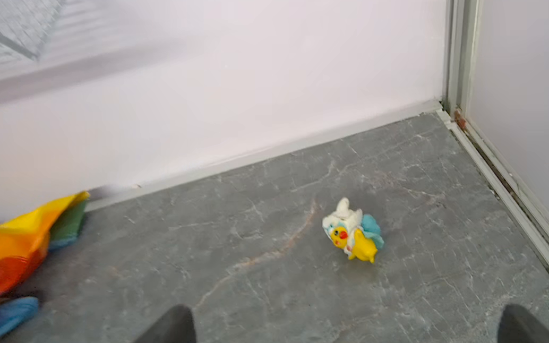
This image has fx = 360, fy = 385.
Prompt: What depth does the camera see pixel (60, 228) at, in inches?
Response: 22 in, roughly.

Prompt: Distance of pixel (250, 316) from the lens, in inches?
Response: 16 in from the camera.

Prompt: Can you see whether pixel (442, 41) or pixel (103, 211) is farther from the camera?
Response: Pixel (103, 211) is further away.

Prompt: Pixel (60, 228) is how far from pixel (546, 247), in inches?
Response: Roughly 24 in in a straight line.

